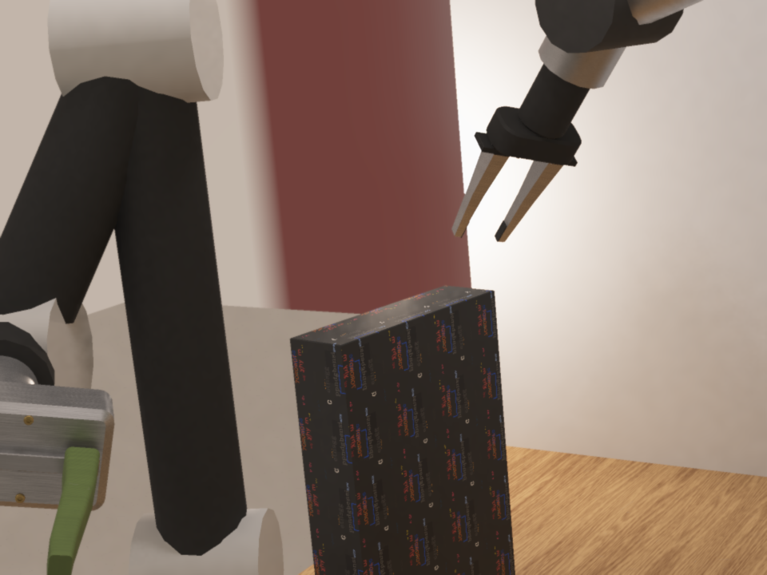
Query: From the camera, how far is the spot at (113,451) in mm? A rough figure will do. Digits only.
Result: 4725
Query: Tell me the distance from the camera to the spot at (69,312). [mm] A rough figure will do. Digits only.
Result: 838
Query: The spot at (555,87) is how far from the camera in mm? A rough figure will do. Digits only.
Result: 1146
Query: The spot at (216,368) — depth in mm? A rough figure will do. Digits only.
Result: 873
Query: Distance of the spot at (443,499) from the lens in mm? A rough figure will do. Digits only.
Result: 1122
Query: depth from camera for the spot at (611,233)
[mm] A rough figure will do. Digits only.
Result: 1513
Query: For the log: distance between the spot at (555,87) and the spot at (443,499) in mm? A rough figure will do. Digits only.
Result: 362
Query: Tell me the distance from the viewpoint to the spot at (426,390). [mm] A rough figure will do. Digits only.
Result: 1095
